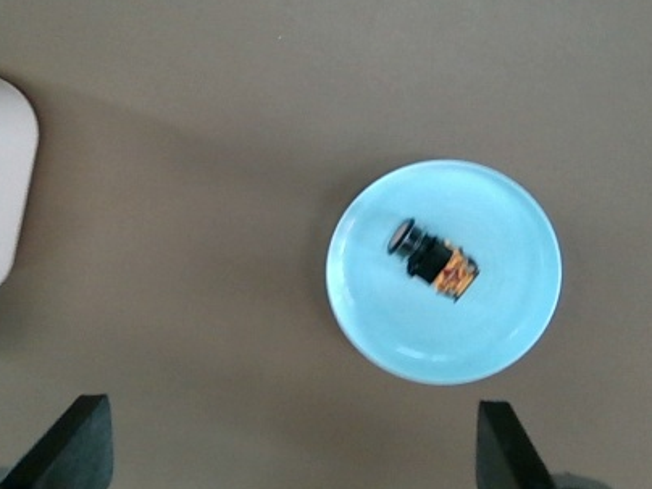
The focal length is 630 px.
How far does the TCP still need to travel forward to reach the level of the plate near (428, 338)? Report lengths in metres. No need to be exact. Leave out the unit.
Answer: 0.34
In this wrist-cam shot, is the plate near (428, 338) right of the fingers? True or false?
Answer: true
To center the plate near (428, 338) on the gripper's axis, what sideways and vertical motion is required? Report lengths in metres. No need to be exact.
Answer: right: 0.09 / down: 0.10
